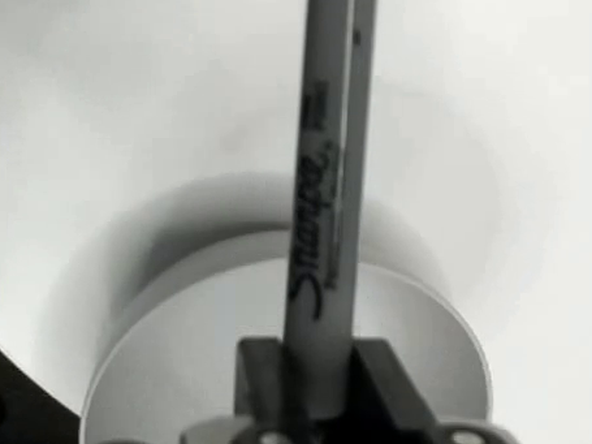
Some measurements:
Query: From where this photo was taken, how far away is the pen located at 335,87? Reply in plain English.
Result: From the viewpoint of this photo, the pen located at 335,87 is 0.155 m away.
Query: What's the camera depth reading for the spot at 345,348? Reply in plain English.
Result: The z-distance from the camera to the spot at 345,348 is 0.162 m.
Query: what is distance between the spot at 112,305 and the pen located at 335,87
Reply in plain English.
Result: From the spot at 112,305 to the pen located at 335,87 it is 0.290 m.
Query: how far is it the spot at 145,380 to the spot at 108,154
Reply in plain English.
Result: The straight-line distance between the spot at 145,380 and the spot at 108,154 is 0.095 m.
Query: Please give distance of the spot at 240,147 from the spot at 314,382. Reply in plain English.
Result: Going straight from the spot at 240,147 to the spot at 314,382 covers 0.253 m.
